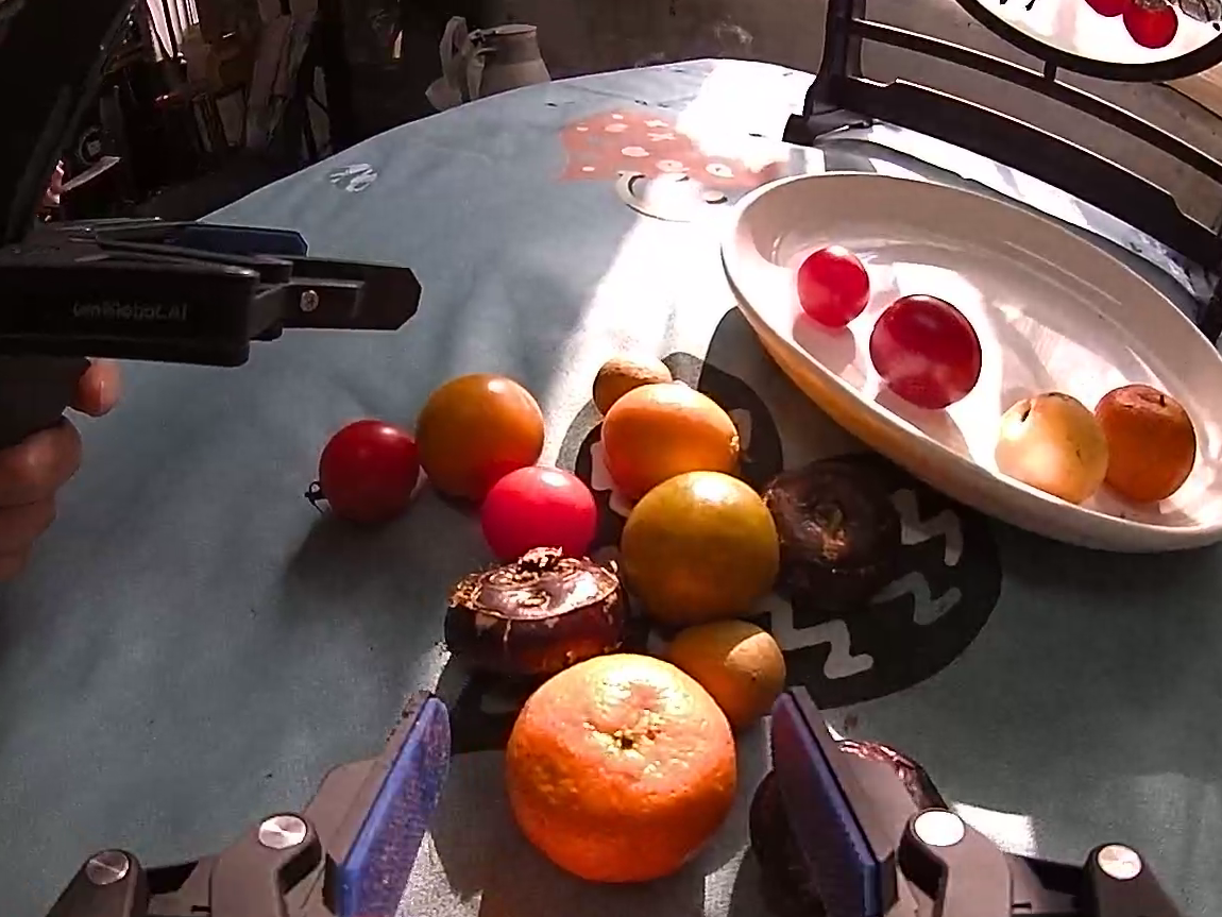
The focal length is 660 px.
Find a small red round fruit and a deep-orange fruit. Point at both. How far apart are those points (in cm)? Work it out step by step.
Small red round fruit: pixel (537, 507), depth ~ 16.7 cm
Deep-orange fruit: pixel (484, 425), depth ~ 17.7 cm
Offset in the image plane ~ 2.8 cm
Depth offset = 17.7 - 16.7 = 1.0 cm
Distance = sqrt(offset in the image plane**2 + depth offset**2) = sqrt(2.8**2 + 1.0**2) = 3.0 cm
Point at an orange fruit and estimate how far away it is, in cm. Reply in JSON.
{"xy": [620, 751], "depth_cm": 11.1}
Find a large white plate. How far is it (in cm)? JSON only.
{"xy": [1068, 320], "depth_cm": 25.9}
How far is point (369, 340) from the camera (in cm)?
25.4
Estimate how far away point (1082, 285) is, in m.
0.267
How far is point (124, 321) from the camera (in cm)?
10.2
